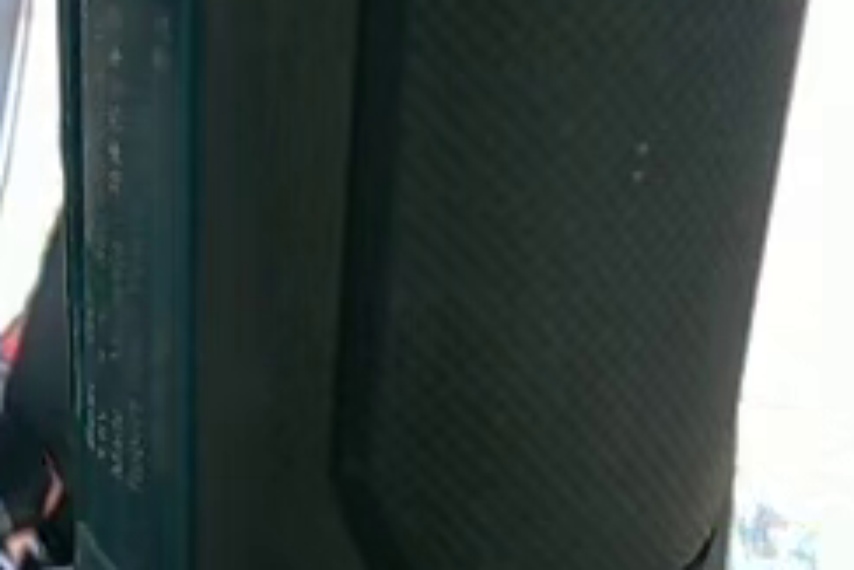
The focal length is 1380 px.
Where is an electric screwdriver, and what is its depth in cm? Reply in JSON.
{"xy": [439, 1], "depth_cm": 5.4}
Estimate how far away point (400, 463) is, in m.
0.06
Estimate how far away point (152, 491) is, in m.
0.07
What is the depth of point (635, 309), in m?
0.06
